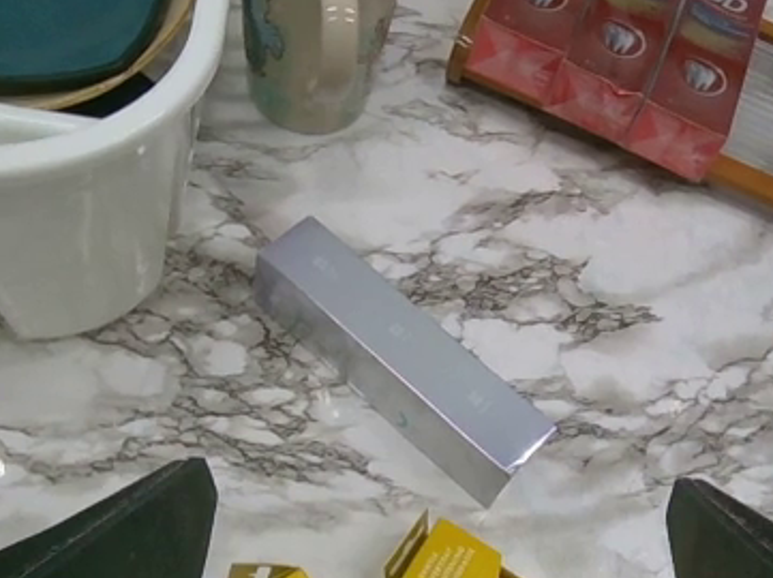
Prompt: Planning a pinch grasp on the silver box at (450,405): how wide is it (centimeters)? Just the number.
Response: 5.2

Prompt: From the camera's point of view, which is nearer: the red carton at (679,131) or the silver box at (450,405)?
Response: silver box

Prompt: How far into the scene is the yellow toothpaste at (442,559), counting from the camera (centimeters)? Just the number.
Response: 37.5

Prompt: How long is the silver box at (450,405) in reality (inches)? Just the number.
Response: 6.5

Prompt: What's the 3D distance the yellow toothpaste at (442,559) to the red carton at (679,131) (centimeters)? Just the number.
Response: 30.6

